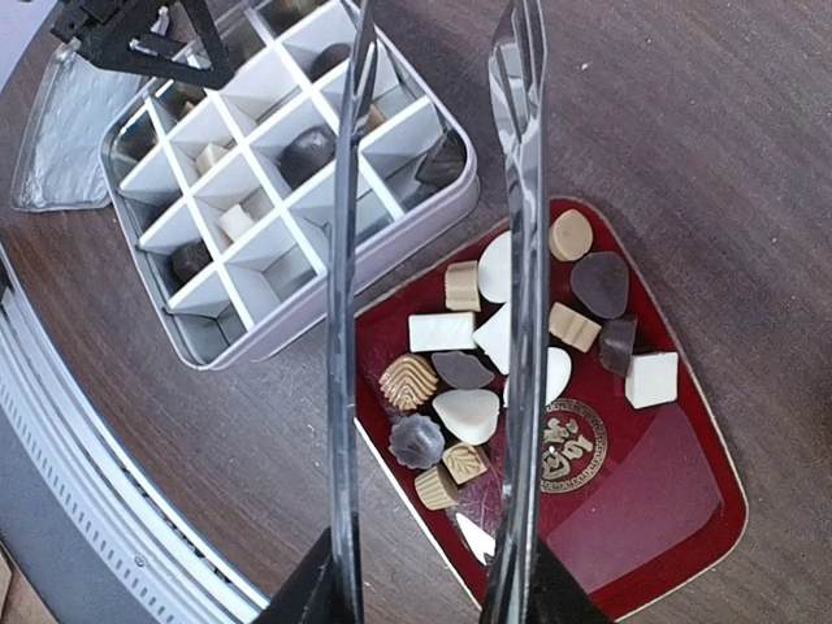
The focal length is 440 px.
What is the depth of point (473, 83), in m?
0.24
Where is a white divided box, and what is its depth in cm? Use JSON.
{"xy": [258, 295], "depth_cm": 22.6}
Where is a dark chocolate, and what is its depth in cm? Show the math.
Position in the image: (460, 369)
Edges: (436, 370), (488, 370)
Size in pixels = 488 - 436 = 52 px
Real size ≈ 2.7 cm
Distance from the camera = focal length · real size / size in pixels = 440 · 2.7 / 52 = 22.8 cm
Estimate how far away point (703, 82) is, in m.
0.22
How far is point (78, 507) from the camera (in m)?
0.29
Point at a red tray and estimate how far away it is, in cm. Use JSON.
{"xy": [645, 510], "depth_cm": 22.0}
